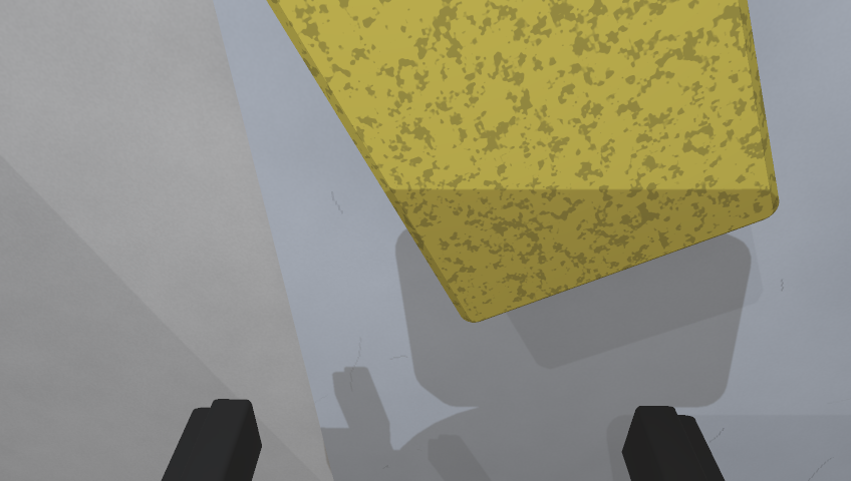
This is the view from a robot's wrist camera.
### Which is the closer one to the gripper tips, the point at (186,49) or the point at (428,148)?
The point at (428,148) is nearest.

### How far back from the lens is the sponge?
The depth is 3.5 inches.

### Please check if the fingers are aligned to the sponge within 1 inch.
No.

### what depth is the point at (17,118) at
It's about 5.0 inches away.

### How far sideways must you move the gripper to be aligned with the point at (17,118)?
3.8 inches left to line up with the point at (17,118).

